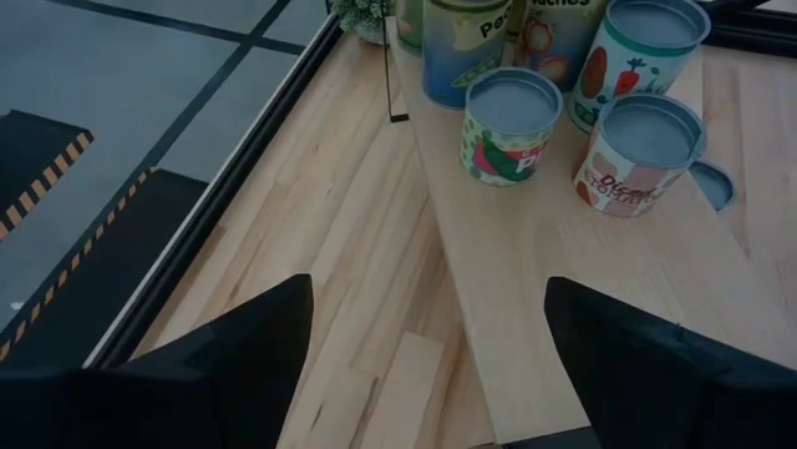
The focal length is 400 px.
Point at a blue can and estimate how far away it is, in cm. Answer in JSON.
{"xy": [463, 24], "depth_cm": 27.1}
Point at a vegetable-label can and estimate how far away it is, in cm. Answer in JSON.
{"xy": [651, 31], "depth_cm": 26.7}
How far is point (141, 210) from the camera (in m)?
1.567
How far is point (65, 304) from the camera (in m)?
1.381
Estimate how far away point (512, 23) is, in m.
0.323
